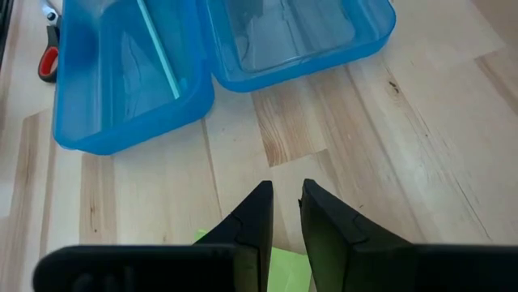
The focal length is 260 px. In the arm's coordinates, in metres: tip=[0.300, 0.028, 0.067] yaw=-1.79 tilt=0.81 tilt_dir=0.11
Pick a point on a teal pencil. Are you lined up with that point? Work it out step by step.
Teal pencil: at (156, 47)
Spot straight below the gripper: (310, 217)
Offset right in the picture ≈ -0.136 m
Offset up in the picture ≈ 0.168 m
Picture right, in the arm's axes = (cos(yaw), sin(yaw)) = (cos(-1.79), sin(-1.79)) = (-0.217, -0.976)
Picture up, in the arm's axes = (-sin(yaw), cos(yaw)) = (0.976, -0.217)
Move = offset right * picture right + offset up * picture up = -0.136 * (-0.217, -0.976) + 0.168 * (0.976, -0.217) = (0.193, 0.096) m
New position = tip + move = (0.300, 0.028) + (0.193, 0.096) = (0.493, 0.124) m
Distance to move = sqrt(0.193^2 + 0.096^2) = 0.216 m
Lined up (within 0.02 m)? 0.216 >= 0.02, so no
